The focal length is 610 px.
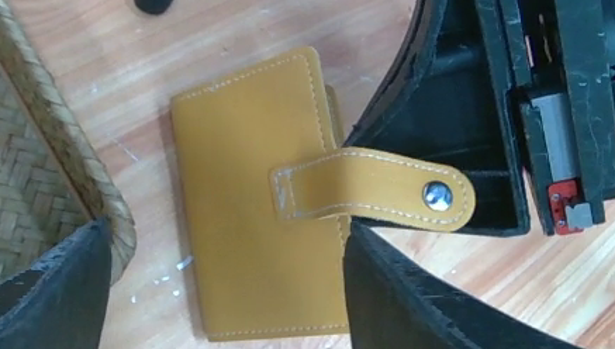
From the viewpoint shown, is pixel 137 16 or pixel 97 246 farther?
pixel 137 16

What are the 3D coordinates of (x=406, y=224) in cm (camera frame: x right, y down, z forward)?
(3.1, 1.6, 20.1)

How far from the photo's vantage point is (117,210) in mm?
185

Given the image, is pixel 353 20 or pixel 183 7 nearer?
pixel 183 7

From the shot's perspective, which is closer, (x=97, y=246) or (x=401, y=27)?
(x=97, y=246)

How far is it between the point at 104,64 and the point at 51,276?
0.577ft

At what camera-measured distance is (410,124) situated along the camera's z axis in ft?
0.673

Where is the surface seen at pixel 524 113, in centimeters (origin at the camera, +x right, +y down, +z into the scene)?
(5.9, -1.7, 17.6)

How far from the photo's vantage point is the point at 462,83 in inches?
7.69

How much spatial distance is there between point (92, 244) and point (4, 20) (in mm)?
102

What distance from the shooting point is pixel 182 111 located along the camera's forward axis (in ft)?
0.816

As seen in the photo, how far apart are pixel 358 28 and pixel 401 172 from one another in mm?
145

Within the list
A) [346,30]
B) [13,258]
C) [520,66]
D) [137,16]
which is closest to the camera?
[520,66]

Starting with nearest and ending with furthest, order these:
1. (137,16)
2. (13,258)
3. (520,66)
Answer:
(520,66) → (13,258) → (137,16)

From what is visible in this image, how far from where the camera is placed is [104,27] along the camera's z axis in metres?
0.260

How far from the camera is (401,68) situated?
0.675 ft

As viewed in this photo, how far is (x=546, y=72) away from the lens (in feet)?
0.601

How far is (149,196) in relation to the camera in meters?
0.254

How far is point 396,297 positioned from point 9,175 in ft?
0.600

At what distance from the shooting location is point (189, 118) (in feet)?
0.809

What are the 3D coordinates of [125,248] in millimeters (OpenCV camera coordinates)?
(-57, 23, 184)

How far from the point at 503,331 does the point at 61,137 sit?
0.171 meters

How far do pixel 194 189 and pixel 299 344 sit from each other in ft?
0.279
